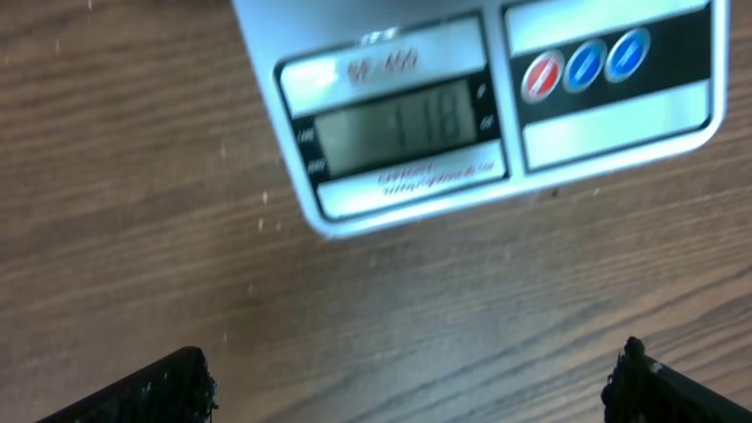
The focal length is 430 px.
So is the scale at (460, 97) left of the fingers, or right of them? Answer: Right, as far as I can tell.
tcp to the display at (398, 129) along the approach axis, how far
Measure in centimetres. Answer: The display at (398, 129): 7.2 centimetres.
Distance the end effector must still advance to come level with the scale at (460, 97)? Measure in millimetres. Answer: 74 millimetres ahead.
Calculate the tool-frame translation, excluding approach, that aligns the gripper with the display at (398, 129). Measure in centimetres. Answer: It's 0.6 centimetres left and 3.8 centimetres up.
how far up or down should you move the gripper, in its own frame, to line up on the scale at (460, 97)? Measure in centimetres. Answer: It's 4.8 centimetres up in the gripper's frame.
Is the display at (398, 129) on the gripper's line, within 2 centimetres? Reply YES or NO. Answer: NO
